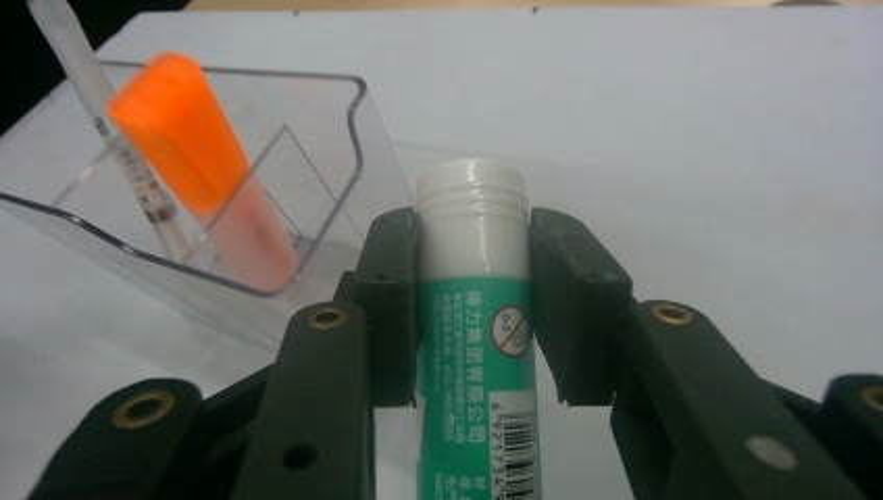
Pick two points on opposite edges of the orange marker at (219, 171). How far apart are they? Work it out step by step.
Real size ≈ 2.3 cm
Edges: (180, 201), (244, 152)
Size in the image = √((244 - 180)² + (201 - 152)²) = 81 px
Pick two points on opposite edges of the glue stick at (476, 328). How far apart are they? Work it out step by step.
Real size ≈ 2.1 cm
Edges: (424, 329), (530, 328)
Size in the image = √((530 - 424)² + (329 - 328)²) = 106 px
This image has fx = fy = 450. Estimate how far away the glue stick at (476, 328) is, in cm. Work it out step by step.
Depth = focal length · real size / size in the image = 450 · 2.1 / 106 = 8.9 cm
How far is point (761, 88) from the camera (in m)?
0.22
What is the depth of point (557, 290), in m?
0.08
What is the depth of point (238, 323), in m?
0.17
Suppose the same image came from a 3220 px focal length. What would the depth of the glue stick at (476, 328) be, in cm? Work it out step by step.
Depth = focal length · real size / size in the image = 3220 · 2.1 / 106 = 63.8 cm
